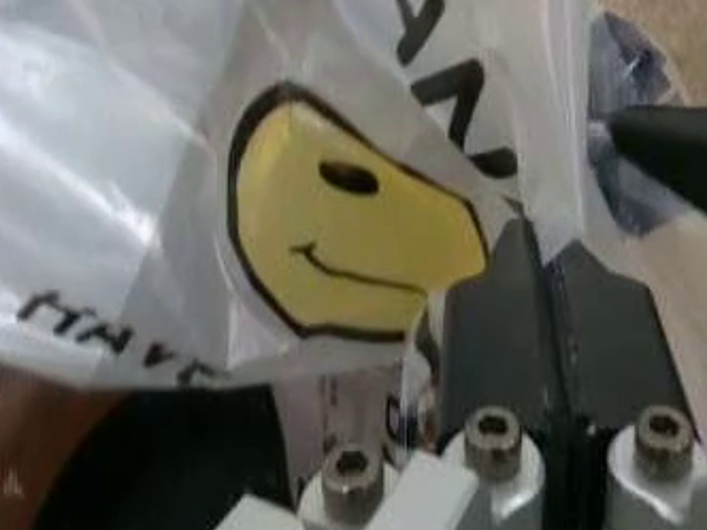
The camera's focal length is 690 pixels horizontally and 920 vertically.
Q: distance between the spot at <546, 318> and the spot at <601, 439> in cm? Round it. Answer: Roughly 2 centimetres
Depth estimate for the spot at <601, 439>, please. Give it in cm. Round it. Answer: Roughly 9 centimetres
checking depth order, the spot at <520, 181> or the spot at <495, 354> nearer the camera? Answer: The spot at <495, 354>
From where this photo was taken, how far away is the spot at <593, 345> in cm? Round it. Answer: Roughly 10 centimetres
